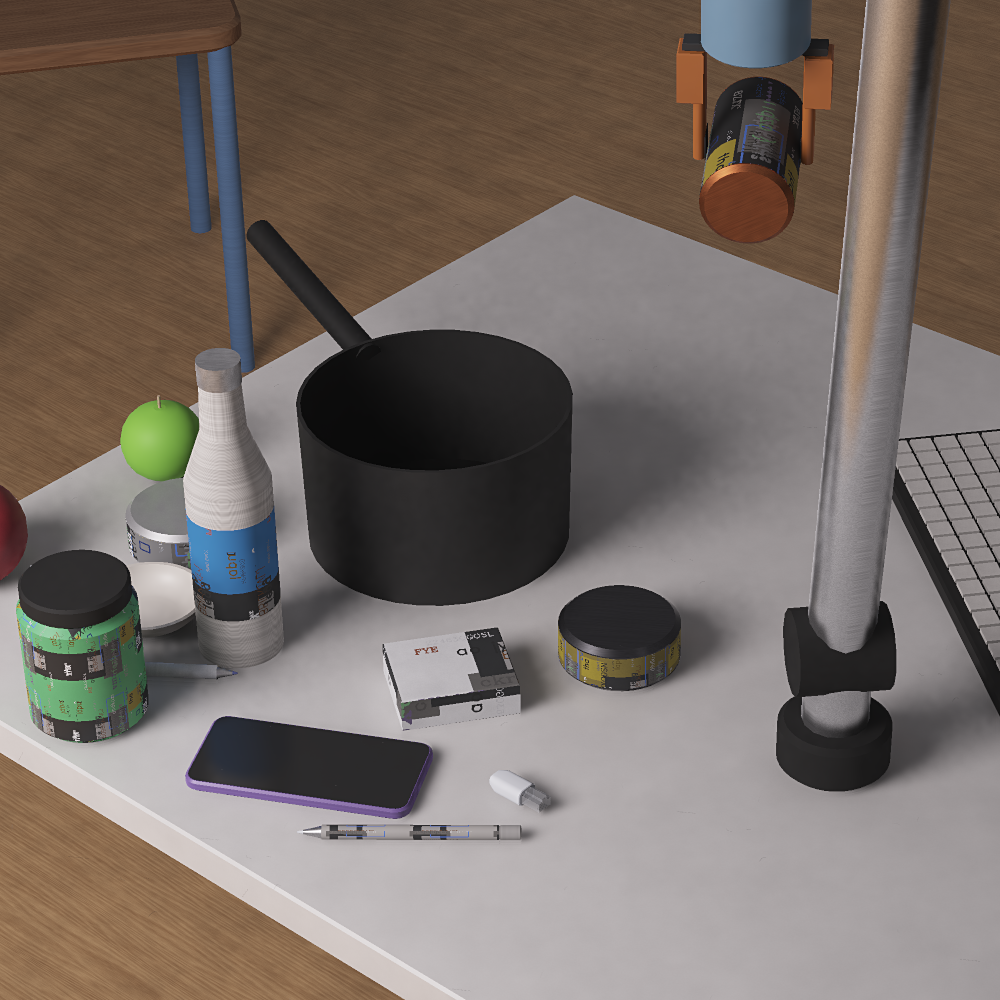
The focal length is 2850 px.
Question: Give me the range from the camera to pixel (329, 1).
Answer: 448 cm

Question: How much larger is the depth of pixel (515, 416) than that of the pen at (415, 832)?
Answer: 34 cm

Question: Find the distance between the bottle at (231, 524) and the pen at (415, 832).
Answer: 25 cm

Question: Tell me how far into the scene the bottle at (231, 524) sits, measured from the camera.
Answer: 192 cm

